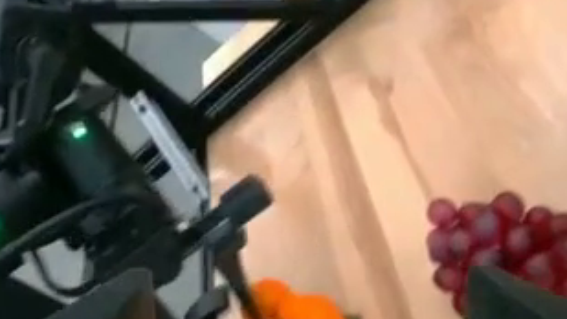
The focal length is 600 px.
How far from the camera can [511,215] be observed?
0.341 metres

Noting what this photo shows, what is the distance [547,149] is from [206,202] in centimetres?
38.4

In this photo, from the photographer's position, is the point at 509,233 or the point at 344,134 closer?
the point at 509,233

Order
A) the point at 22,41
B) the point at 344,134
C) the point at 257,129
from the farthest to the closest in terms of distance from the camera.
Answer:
1. the point at 257,129
2. the point at 344,134
3. the point at 22,41

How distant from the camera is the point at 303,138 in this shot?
2.007ft

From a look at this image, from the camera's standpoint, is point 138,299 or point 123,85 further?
point 123,85

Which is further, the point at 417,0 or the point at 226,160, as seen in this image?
the point at 226,160

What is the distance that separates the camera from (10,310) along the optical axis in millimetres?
2331

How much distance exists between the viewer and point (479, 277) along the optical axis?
10.3cm

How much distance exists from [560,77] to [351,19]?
0.291m

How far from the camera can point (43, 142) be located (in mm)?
376

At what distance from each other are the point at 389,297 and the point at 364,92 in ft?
0.748

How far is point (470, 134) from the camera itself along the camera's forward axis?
461mm

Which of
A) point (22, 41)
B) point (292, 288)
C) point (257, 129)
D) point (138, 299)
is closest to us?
point (138, 299)

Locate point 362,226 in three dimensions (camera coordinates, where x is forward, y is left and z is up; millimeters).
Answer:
(484, -63, -55)

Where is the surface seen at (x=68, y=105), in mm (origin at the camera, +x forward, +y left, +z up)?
(393, 145, 36)

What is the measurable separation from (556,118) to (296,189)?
242 mm

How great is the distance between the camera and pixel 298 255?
1.700 ft

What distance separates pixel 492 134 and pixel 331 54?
0.262 metres

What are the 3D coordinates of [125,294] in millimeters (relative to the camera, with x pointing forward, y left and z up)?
(89, 24, -21)

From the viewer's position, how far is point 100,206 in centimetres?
37.1

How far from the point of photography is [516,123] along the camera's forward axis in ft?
1.432

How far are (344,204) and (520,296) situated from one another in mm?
424
